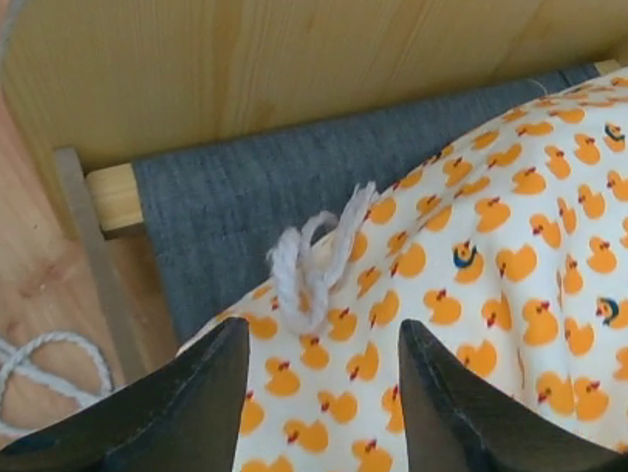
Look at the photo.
1. quick one: does the headboard located at (192,16) move right or left to get to the duck fabric located at (594,245)?
right
2. Which direction on screen, down or up, brings the duck fabric located at (594,245) to the headboard located at (192,16)?
up
